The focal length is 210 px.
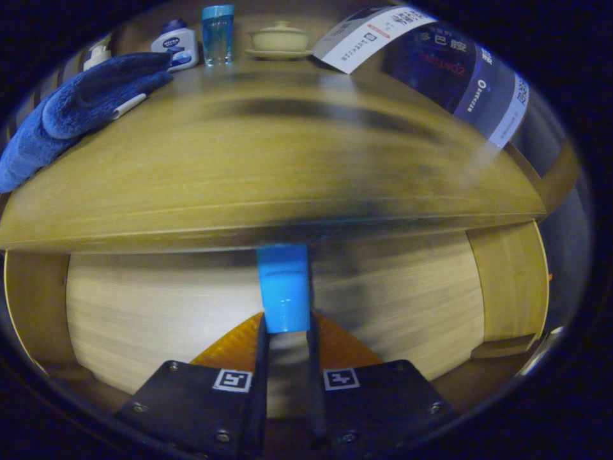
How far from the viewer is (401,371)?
0.06 metres

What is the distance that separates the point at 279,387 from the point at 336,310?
0.09 metres

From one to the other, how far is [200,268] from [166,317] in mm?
58

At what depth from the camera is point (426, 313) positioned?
0.512ft

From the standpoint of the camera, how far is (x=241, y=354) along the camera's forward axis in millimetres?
78

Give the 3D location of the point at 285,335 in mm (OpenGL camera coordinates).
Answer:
(-14, -91, -139)

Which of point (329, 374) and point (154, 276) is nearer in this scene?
point (329, 374)

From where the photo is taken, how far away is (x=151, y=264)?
14.4cm

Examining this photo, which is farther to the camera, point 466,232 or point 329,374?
point 466,232

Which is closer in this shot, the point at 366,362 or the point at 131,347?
the point at 366,362

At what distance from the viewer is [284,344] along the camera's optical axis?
135 millimetres

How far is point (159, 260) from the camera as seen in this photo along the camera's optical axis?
0.15 meters

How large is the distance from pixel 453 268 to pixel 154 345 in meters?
0.30

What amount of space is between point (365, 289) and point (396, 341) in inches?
2.44

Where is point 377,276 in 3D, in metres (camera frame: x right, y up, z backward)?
(0.062, -0.045, -0.168)

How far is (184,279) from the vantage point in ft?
0.48

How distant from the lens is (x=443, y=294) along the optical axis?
167mm
